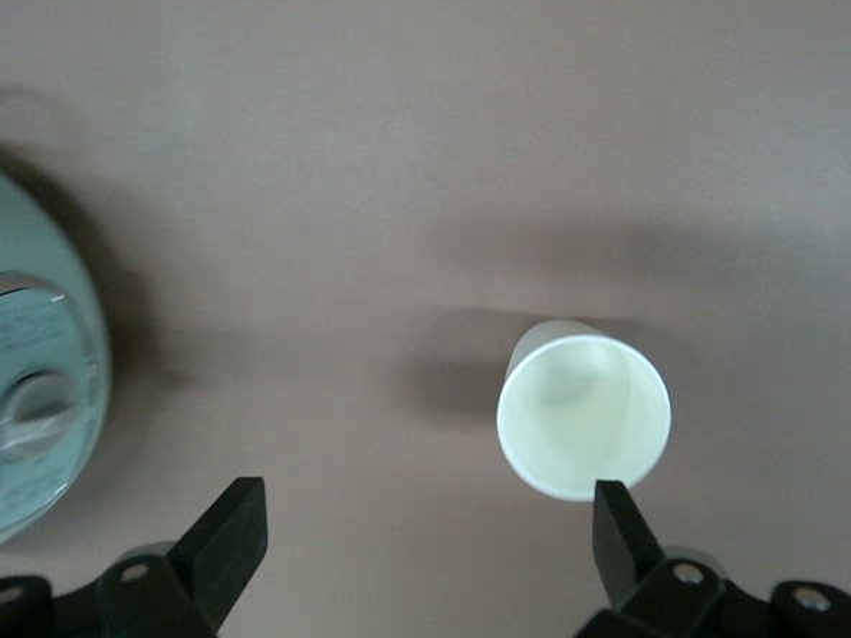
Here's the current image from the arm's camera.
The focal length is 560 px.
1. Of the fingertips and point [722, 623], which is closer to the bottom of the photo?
Point [722, 623].
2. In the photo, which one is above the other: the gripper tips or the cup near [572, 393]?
The cup near [572, 393].
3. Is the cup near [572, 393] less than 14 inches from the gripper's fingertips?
Yes.
